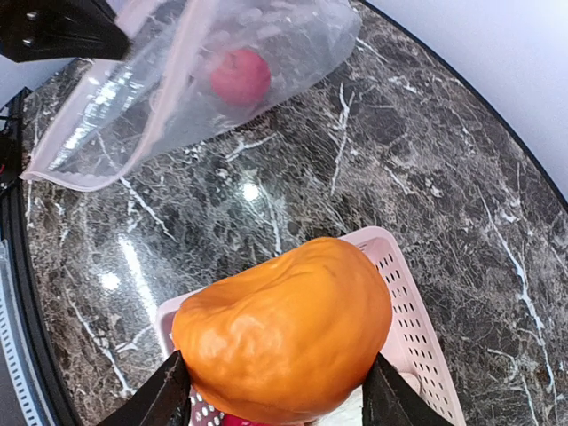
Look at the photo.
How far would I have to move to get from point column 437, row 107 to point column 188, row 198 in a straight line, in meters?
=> Around 0.352 m
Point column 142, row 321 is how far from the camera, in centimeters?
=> Around 31.4 cm
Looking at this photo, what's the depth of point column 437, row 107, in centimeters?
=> Around 36.1 cm
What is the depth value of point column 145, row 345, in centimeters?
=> Around 30.4 cm
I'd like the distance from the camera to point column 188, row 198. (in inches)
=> Around 14.1 in
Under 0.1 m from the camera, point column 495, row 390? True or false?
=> False
